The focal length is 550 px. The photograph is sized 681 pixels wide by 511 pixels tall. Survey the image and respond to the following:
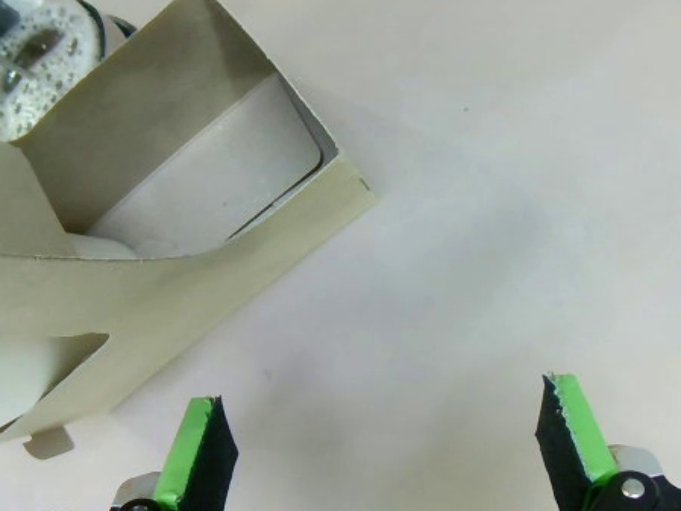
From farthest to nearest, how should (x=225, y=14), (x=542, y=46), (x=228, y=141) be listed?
(x=228, y=141), (x=542, y=46), (x=225, y=14)

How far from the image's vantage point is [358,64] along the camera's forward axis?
0.25 meters

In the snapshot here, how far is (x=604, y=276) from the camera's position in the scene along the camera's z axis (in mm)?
223

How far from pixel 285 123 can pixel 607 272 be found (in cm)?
16.3

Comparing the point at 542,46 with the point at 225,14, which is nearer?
the point at 225,14

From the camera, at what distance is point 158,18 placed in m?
0.17

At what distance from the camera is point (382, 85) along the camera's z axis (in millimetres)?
249

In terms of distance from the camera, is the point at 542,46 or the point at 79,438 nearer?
the point at 542,46

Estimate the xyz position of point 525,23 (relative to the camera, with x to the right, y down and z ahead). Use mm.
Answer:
(88, -112, 237)

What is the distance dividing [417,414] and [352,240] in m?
0.08

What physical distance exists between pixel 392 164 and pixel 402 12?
0.255 feet

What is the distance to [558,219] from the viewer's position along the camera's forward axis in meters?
0.23

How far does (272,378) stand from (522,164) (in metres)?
0.15

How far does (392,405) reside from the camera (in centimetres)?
23.7

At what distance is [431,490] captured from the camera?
231 millimetres

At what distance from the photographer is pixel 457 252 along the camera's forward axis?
23.7 centimetres

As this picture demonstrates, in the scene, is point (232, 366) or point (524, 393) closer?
point (524, 393)

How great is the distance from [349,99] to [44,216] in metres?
0.15

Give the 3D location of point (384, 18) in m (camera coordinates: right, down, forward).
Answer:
(0.020, -0.115, 0.251)

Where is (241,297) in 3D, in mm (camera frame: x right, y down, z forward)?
(-44, 19, 241)

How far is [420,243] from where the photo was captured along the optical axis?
240mm

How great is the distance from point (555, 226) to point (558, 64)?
7.8 centimetres

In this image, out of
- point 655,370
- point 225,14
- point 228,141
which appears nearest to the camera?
point 225,14
